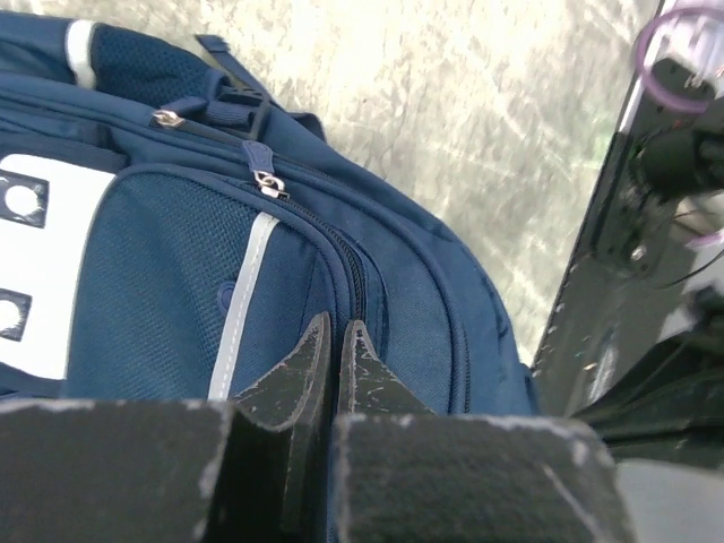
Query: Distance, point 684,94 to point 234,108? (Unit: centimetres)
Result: 42 centimeters
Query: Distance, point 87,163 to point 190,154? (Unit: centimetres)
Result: 5 centimeters
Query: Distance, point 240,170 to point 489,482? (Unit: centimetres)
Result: 17 centimeters
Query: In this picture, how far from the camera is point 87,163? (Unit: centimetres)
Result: 19 centimeters
